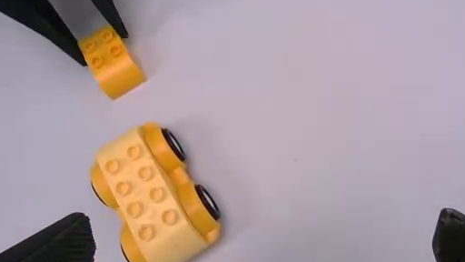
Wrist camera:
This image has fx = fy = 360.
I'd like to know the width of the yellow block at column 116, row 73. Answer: It measures about 0.031 meters.
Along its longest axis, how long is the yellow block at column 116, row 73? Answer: About 0.052 meters, I think.
